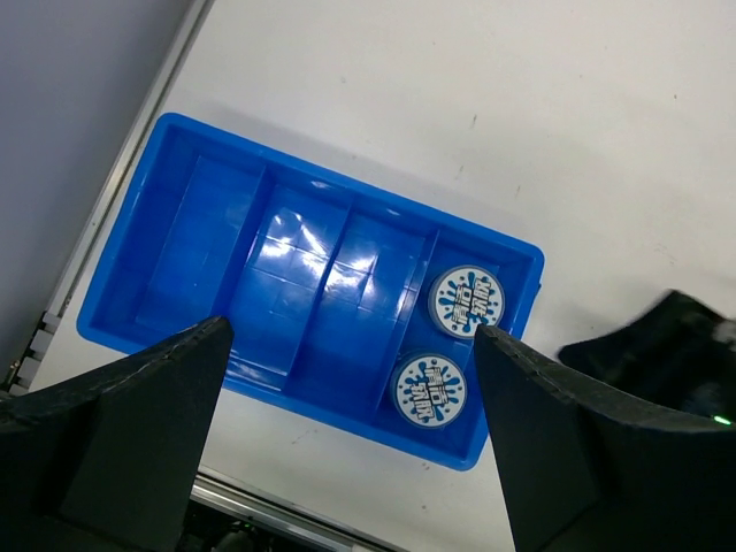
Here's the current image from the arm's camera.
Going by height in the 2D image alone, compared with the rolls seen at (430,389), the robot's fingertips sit higher.
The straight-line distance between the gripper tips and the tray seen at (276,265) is 31.3 centimetres.
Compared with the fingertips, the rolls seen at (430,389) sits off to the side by 5.8 centimetres right.
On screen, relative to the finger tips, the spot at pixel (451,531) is lower.
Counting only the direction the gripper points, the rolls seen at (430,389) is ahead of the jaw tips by 9.0 centimetres.
